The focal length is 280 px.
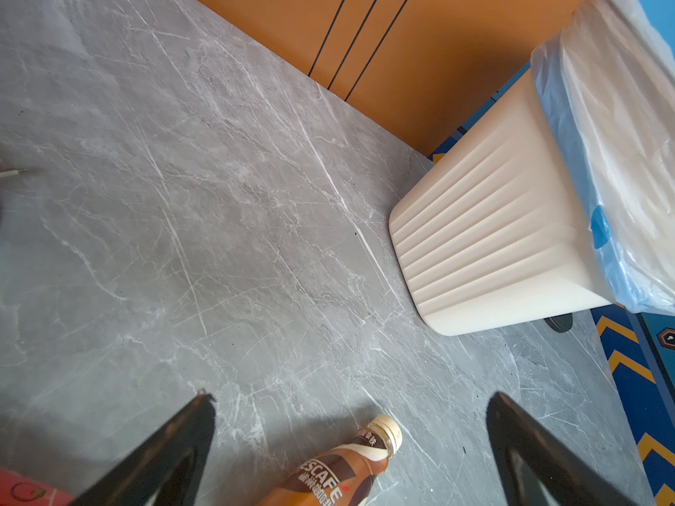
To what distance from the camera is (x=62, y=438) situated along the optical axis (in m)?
0.194

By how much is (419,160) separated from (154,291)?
0.475 m

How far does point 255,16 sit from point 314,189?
27.1 cm

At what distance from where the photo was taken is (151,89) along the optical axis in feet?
1.050

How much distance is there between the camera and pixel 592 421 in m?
0.502

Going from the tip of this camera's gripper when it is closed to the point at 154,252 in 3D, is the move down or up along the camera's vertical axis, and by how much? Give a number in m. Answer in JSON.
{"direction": "up", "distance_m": 0.050}

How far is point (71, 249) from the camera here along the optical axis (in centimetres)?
23.3

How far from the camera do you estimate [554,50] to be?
8.57 inches

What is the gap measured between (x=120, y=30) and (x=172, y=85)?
7.7 cm

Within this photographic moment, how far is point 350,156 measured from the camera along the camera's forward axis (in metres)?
0.444

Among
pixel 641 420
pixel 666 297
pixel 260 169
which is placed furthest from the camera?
pixel 641 420

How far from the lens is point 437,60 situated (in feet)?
1.430

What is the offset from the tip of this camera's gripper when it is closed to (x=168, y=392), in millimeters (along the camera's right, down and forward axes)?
(-134, 51, 133)

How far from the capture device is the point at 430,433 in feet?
1.068

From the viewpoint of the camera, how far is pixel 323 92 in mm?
474

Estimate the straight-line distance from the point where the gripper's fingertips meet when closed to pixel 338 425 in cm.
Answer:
21.4

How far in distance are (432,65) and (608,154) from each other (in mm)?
337

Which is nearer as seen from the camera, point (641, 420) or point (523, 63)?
point (523, 63)

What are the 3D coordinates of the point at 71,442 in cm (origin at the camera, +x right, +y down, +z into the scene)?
(-17.1, 11.5, 19.5)

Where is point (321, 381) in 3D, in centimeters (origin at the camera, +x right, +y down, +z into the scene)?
(-1.5, 12.0, 28.8)

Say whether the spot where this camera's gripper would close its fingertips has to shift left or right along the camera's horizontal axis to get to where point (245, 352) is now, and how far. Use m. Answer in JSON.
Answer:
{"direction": "left", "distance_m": 0.087}

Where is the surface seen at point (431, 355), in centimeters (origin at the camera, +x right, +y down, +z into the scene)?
(12.5, 12.6, 37.0)

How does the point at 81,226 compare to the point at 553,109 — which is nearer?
the point at 553,109

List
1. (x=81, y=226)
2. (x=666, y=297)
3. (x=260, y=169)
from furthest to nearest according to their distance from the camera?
(x=260, y=169) → (x=81, y=226) → (x=666, y=297)

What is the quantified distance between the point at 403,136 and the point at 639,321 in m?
0.712

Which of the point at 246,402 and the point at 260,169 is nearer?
the point at 246,402

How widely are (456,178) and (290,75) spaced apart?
30.9 cm
